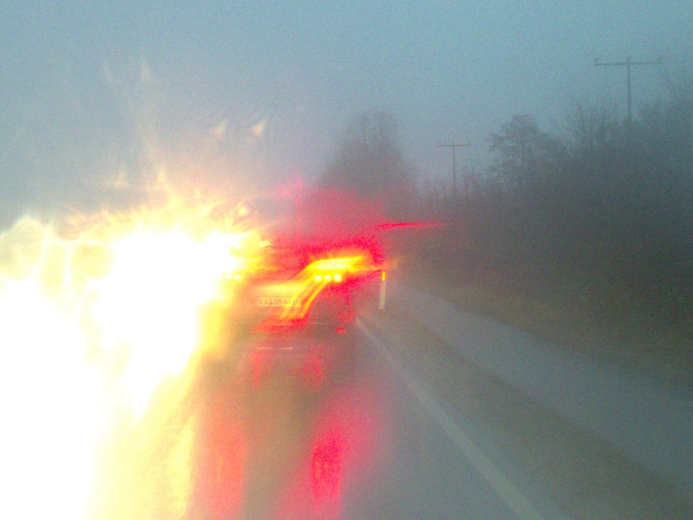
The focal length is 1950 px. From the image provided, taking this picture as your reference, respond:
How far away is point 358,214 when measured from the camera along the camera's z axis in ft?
69.6

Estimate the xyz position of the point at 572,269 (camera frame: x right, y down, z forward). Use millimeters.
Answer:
(5640, 233, 48783)

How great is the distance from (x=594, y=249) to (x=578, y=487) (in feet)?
102

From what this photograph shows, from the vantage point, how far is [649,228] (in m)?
34.4

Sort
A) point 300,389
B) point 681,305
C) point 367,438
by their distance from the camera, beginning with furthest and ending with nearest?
1. point 681,305
2. point 300,389
3. point 367,438

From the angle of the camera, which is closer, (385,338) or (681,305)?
(385,338)

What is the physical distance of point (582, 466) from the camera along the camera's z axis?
46.5 ft

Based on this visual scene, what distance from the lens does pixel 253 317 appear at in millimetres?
21147

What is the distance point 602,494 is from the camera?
12.6 meters

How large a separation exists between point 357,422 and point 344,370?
1.91 feet

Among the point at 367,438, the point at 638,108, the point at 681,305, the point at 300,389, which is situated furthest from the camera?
the point at 638,108

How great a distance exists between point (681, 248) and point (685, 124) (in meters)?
15.5

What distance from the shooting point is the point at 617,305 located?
35880mm

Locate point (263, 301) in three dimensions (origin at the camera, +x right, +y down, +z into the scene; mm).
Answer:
(-895, 442, 21001)

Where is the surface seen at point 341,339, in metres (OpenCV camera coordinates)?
(-0.06, 0.86, 21.05)

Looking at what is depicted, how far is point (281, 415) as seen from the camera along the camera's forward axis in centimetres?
2126

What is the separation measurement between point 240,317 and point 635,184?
16.0 metres

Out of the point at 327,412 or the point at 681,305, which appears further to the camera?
the point at 681,305

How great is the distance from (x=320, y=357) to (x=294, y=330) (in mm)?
437

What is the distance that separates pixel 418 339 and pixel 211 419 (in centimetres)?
240

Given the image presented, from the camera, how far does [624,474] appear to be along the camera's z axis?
1423 cm

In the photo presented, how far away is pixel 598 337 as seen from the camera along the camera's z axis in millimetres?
33736
